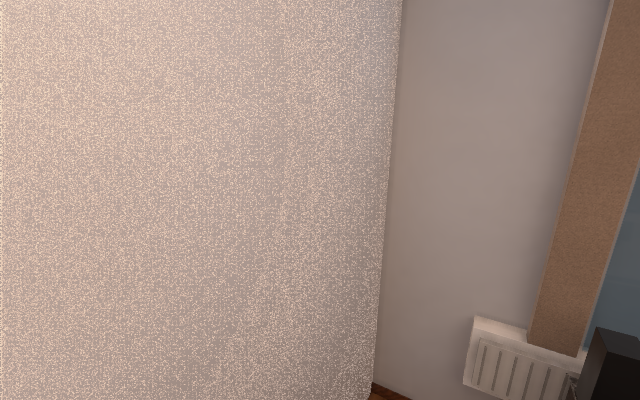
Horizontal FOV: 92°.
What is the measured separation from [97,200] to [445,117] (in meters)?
1.568

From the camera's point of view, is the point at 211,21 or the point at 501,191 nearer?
the point at 211,21

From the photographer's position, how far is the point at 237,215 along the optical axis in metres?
0.732

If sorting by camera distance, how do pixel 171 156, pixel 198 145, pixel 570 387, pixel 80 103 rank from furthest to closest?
pixel 570 387 > pixel 198 145 > pixel 171 156 > pixel 80 103

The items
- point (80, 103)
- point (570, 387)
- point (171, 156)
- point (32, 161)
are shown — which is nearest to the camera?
point (32, 161)

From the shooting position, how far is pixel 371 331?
2.029 metres

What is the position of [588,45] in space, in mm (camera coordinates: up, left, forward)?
(640, -1113, 1274)

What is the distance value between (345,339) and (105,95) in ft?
4.907

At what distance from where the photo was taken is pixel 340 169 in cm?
120.9

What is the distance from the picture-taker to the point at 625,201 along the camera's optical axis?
1.253 m

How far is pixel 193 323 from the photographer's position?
66.2cm

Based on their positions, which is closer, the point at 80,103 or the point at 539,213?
the point at 80,103

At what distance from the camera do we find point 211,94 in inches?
24.11

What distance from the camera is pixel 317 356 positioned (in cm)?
129.0

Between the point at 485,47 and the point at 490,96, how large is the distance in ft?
0.739

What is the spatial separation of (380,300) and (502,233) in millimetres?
875

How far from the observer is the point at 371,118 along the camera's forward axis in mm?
1426

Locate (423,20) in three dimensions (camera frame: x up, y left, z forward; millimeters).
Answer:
(899, -518, 1539)

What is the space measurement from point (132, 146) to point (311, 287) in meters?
0.813

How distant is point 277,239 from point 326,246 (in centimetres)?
34.8

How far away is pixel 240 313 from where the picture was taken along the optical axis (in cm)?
79.7

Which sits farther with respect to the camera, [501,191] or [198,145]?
[501,191]

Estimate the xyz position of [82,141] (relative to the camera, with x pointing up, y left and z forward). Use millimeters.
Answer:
(82, 333, 431)
